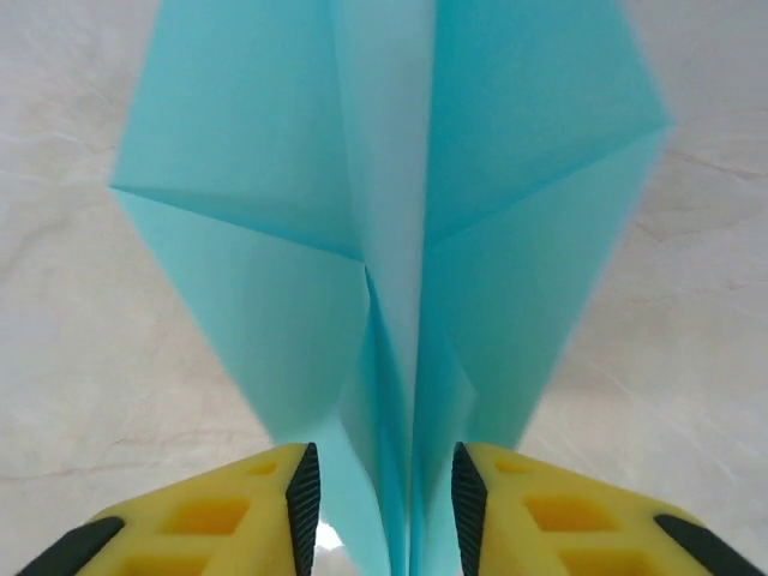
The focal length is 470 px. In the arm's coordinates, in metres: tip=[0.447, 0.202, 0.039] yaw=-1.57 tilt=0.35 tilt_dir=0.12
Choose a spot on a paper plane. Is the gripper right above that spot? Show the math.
Paper plane: at (396, 216)
Where the gripper would land: (388, 429)
Offset right in the picture ≈ 0.002 m
Offset up in the picture ≈ 0.049 m
Picture right, in the arm's axes = (cos(yaw), sin(yaw)) = (cos(-1.57), sin(-1.57)) = (0.001, -1.000)
Picture up, in the arm's axes = (-sin(yaw), cos(yaw)) = (1.000, 0.001)
Move = offset right × picture right + offset up × picture up = 0.002 × (0.001, -1.000) + 0.049 × (1.000, 0.001) = (0.049, -0.002) m
Target = tip + move = (0.447, 0.202) + (0.049, -0.002) = (0.496, 0.200) m
Distance to move = √(0.049² + (-0.002)²) = 0.049 m
Lined up (within 0.02 m)? 0.049 ≥ 0.02, so no
